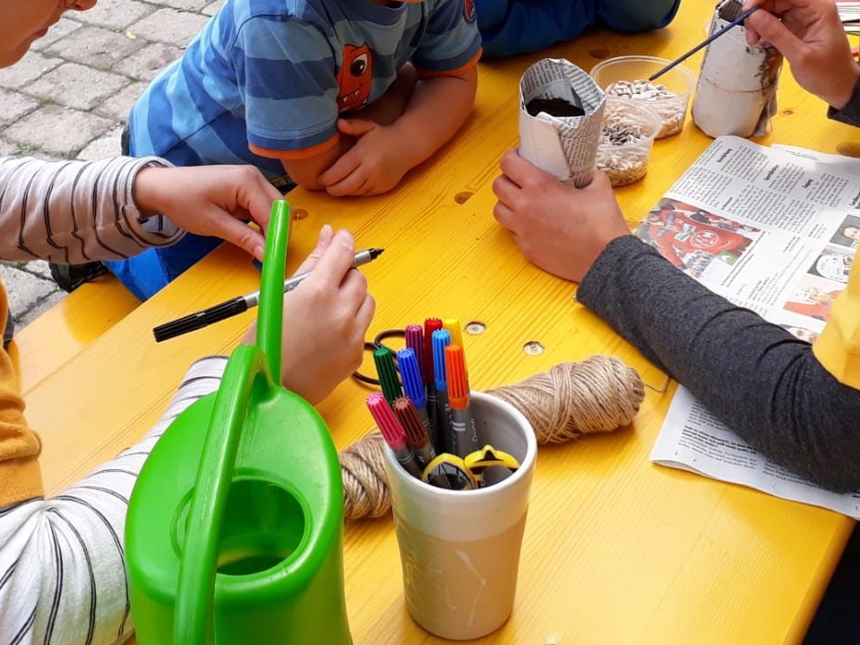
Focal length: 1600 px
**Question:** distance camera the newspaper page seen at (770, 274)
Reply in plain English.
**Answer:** The newspaper page seen at (770, 274) sits about 46.5 inches away.

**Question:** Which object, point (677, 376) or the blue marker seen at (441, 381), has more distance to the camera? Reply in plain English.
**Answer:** My answer is point (677, 376).

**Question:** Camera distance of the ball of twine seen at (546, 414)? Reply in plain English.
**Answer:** It's roughly 40.4 inches from the lens.

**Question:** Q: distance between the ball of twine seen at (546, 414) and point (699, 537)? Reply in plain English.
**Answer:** 4.8 inches or so.

